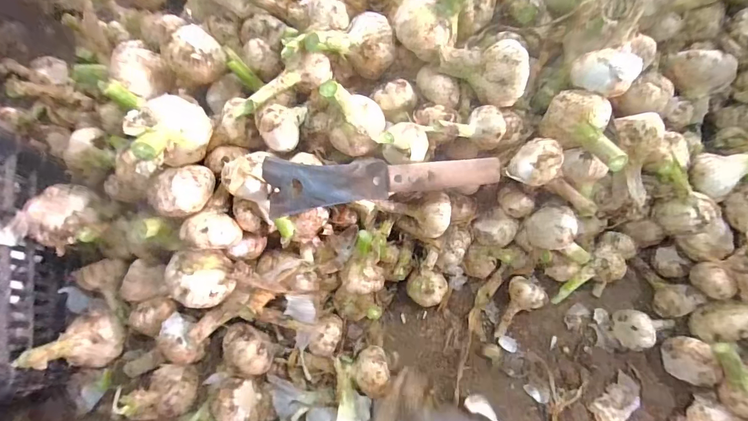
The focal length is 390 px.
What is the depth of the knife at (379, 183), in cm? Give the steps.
Edges: (262, 177), (499, 177)
Real size across the line of sight ≈ 23.5 cm
Apparent size = 499 − 262 = 237 px
Distance = focal length × real size ÷ apparent size = 390 × 23.5 ÷ 237 = 38.7 cm
